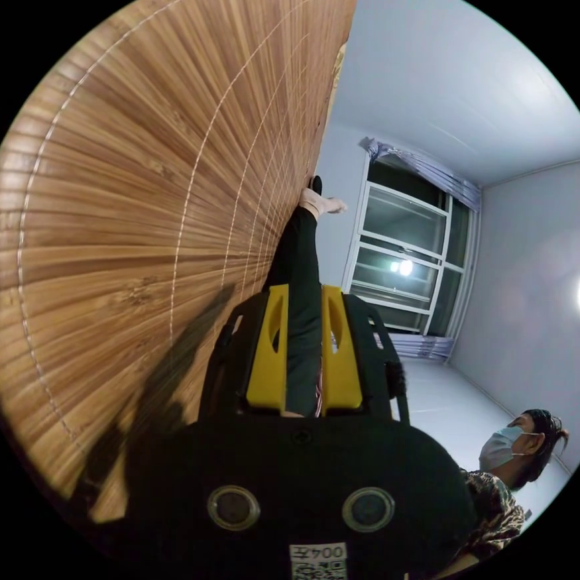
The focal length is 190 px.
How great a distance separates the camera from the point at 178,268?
150mm

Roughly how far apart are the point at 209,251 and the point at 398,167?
3.954 m

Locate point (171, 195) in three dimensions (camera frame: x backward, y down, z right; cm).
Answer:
(-11.2, -6.8, -8.7)

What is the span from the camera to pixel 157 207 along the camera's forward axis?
10.2 centimetres

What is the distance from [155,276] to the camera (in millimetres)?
119

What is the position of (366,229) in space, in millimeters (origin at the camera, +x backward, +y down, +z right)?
(-3048, -1072, 1352)

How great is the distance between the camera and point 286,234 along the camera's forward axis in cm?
80.8

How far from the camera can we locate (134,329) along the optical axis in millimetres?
103

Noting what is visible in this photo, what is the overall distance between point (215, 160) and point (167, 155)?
7.3 cm

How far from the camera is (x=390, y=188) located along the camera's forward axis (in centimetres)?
284.1

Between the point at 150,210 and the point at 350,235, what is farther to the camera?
the point at 350,235

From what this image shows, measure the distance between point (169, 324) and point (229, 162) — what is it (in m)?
0.182

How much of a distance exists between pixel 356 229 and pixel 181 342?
3.218 meters

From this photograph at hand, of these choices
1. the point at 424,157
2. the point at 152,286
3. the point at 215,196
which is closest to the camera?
the point at 152,286

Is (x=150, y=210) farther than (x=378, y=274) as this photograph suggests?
No

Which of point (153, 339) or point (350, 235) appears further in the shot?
point (350, 235)

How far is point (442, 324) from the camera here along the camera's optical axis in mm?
2786

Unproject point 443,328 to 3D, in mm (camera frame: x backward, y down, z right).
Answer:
(-2793, 735, 2906)

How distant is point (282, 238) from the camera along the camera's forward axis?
790 mm

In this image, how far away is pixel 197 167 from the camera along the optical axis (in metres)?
0.129

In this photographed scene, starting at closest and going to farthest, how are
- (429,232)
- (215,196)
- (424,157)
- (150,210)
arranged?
1. (150,210)
2. (215,196)
3. (424,157)
4. (429,232)

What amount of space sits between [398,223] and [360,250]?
935mm

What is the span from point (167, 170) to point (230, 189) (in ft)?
0.396
